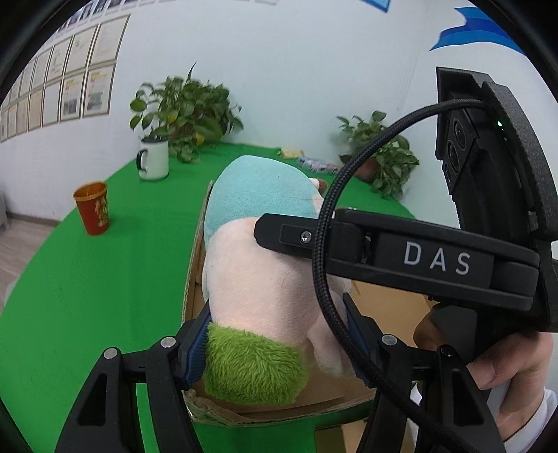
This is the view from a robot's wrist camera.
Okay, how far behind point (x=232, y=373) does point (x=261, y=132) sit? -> 0.909 m.
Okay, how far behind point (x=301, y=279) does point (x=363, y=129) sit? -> 0.808 m.
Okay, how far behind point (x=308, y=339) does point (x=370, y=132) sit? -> 0.793 m.
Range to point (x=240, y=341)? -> 0.090 m.
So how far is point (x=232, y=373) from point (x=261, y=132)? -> 1.103 m.
